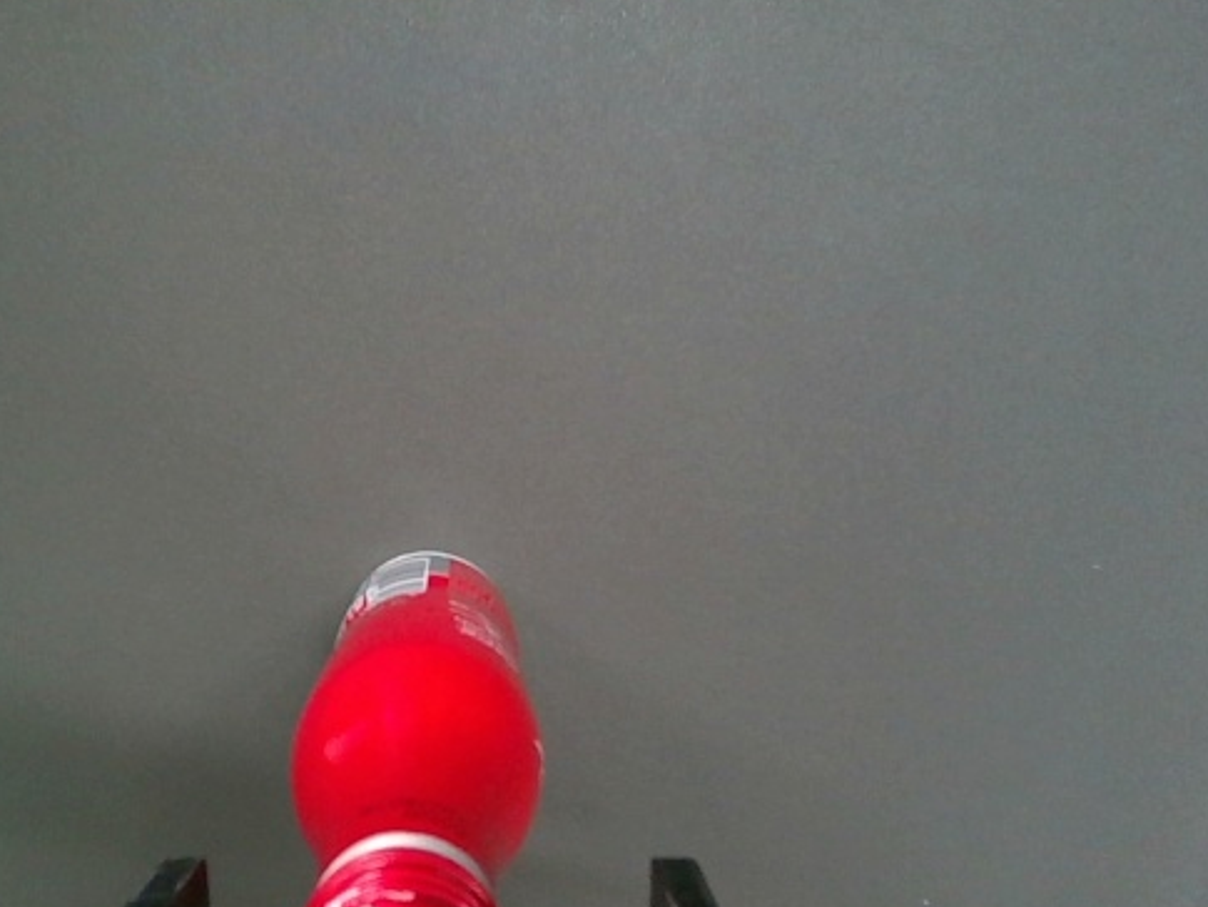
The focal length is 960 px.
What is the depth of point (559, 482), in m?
0.30
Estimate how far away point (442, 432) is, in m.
0.29
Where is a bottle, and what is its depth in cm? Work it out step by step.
Location: (419, 753)
Edge pixels: (302, 819), (531, 819)
Apparent size = 531 - 302 = 229 px
Physical size ≈ 4.0 cm
Depth = focal length * physical size / apparent size = 960 * 4.0 / 229 = 16.8 cm
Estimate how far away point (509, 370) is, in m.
0.29
